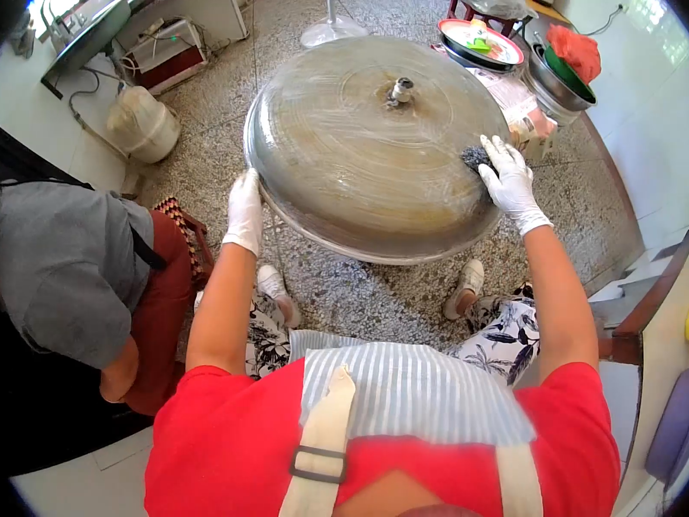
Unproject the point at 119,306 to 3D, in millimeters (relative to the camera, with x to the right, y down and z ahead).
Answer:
(-357, 76, 303)

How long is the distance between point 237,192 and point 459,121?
39.7 centimetres

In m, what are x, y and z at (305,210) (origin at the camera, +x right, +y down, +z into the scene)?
(-0.056, -0.069, 0.377)

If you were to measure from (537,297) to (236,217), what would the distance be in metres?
0.441

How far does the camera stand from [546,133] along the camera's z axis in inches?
25.26

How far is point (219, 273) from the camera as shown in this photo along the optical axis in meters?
0.342

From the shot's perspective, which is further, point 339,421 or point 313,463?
point 339,421

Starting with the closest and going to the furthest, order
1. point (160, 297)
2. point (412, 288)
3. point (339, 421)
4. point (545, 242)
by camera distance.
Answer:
1. point (339, 421)
2. point (545, 242)
3. point (160, 297)
4. point (412, 288)

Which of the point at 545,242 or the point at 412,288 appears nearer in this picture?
the point at 545,242

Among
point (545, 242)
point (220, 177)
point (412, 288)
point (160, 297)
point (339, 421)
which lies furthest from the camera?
point (220, 177)

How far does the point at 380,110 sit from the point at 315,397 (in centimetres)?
41.4

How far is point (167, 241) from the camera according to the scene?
1.680ft

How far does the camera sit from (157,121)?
819 millimetres

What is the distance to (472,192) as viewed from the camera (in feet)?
1.220

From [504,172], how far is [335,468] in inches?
16.16

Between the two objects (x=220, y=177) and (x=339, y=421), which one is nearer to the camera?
(x=339, y=421)

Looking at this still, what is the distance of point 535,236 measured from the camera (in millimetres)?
295

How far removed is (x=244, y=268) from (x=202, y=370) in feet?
0.519

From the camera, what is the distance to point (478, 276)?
0.841m

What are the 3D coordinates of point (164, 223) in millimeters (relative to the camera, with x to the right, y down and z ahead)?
(-427, -83, 520)

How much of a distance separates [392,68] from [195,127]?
1.097m

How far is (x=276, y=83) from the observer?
0.395 metres

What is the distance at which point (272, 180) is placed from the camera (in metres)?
0.392
